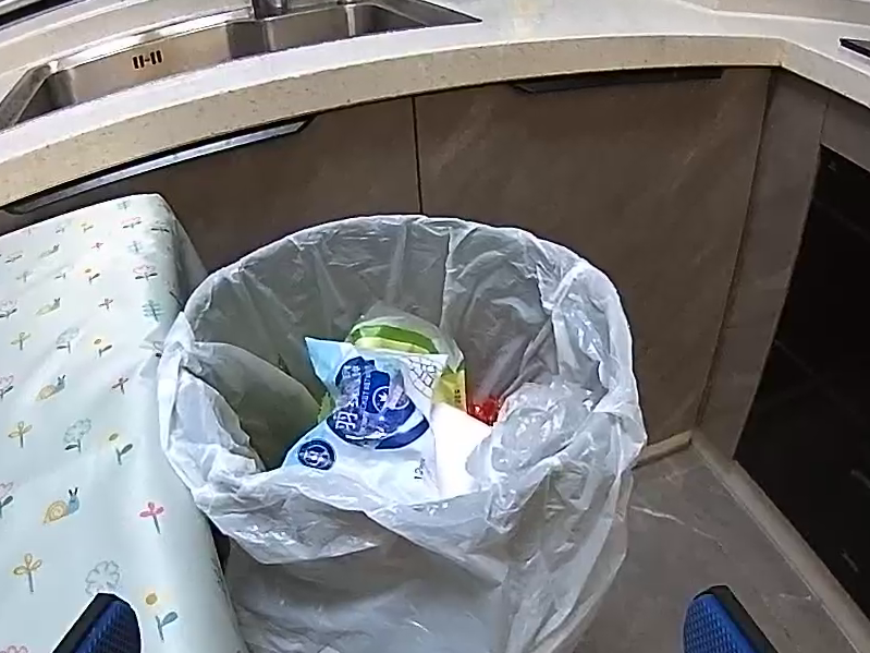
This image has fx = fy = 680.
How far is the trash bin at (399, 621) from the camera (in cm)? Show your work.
Real size: about 20.1 cm
Edges: (231, 551), (633, 379)
Size in pixels = sqrt((633 - 231)^2 + (551 - 379)^2) = 437 px
Depth = focal length * real size / size in pixels = 680 * 20.1 / 437 = 31.3 cm
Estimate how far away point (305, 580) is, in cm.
30.0
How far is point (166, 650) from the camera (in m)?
0.225
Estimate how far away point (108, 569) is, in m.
0.252
